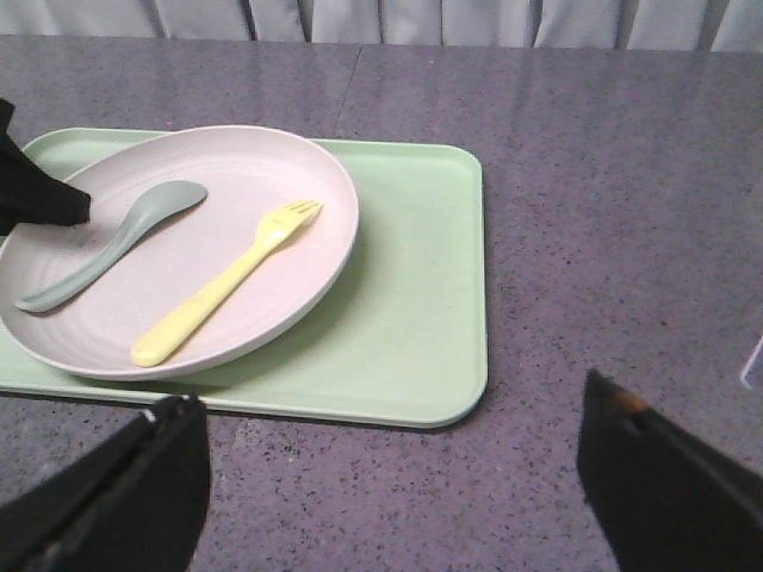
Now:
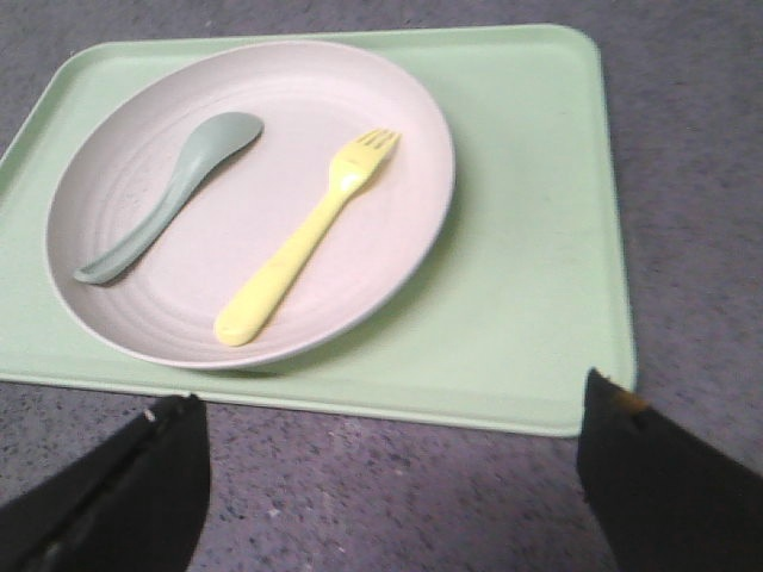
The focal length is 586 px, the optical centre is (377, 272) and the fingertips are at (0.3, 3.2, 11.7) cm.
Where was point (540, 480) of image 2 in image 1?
[407, 463]
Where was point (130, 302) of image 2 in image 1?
[62, 330]
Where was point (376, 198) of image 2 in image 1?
[294, 253]
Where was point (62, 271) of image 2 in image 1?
[5, 300]
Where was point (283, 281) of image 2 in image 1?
[199, 316]
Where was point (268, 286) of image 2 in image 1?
[185, 319]
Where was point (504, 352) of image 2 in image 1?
[388, 369]
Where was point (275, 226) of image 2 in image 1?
[203, 272]
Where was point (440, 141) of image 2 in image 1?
[351, 210]
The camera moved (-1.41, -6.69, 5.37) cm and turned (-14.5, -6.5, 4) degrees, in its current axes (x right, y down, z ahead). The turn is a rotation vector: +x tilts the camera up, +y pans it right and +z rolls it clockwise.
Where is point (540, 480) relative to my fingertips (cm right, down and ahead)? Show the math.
In image 1: (407, 463)
Lens distortion: small
Without the rotation = (407, 463) rotated by (14.5, 6.5, -4) degrees = (479, 305)
Shift in y = 305 − 480 = -175 px
Pixels from centre = 305 − 272 = 33 px
Depth = (focal length × move down − pixels from centre × move ahead) ÷ shift = (586 × (-6.69) − 33 × 5.37) ÷ (-175) = (-3920.34 − 177.21) ÷ (-175) = -4097.55 ÷ (-175) = 23.4 cm
Right of the camera = (x − centre x) × depth ÷ focal length = (540 − 377) × 23.4 ÷ 586 = 6.5 cm
Down from the camera = (y − centre y) × depth ÷ focal length = (480 − 272) × 23.4 ÷ 586 = 8.3 cm
Offset = (right, down, depth) − fingertips = (6.5, 8.3, 23.4) − (0.3, 3.2, 11.7) = (6.2, 5.1, 11.7) cm
Is that point where the fingertips would close? no
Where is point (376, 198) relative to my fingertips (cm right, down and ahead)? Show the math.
In image 1: (294, 253)
Lens distortion: small
Without the rotation = (294, 253) rotated by (14.5, 6.5, -4) degrees = (353, 105)
Shift in y = 105 − 198 = -93 px
Pixels from centre = 105 − 272 = -167 px
Depth = (focal length × move down − pixels from centre × move ahead) ÷ shift = (586 × (-6.69) − (-167) × 5.37) ÷ (-93) = (-3920.34 − (-896.79)) ÷ (-93) = -3023.55 ÷ (-93) = 32.5 cm
Right of the camera = (x − centre x) × depth ÷ focal length = (376 − 377) × 32.5 ÷ 586 = -0.1 cm
Down from the camera = (y − centre y) × depth ÷ focal length = (198 − 272) × 32.5 ÷ 586 = -4.1 cm
Offset = (right, down, depth) − fingertips = (-0.1, -4.1, 32.5) − (0.3, 3.2, 11.7) = (-0.4, -7.3, 20.8) cm
Is that point where the fingertips would close? no
